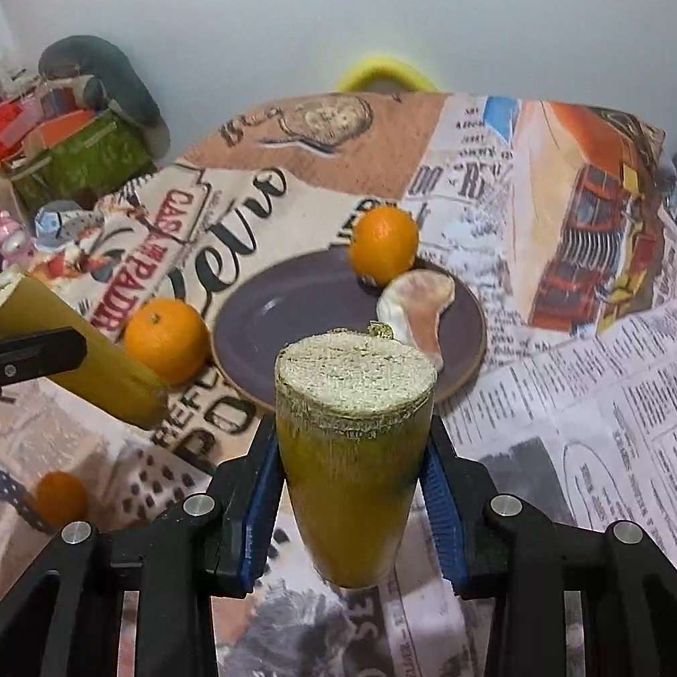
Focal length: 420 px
Depth reading at the newspaper-print cloth?
Depth: 0.22 metres.
Depth reading at the plate?
Depth: 0.34 metres.
Depth reading at the orange near (384,246)?
Depth: 0.31 metres.
What's the actual width across the orange near (384,246)?
Best guess: 0.05 metres.
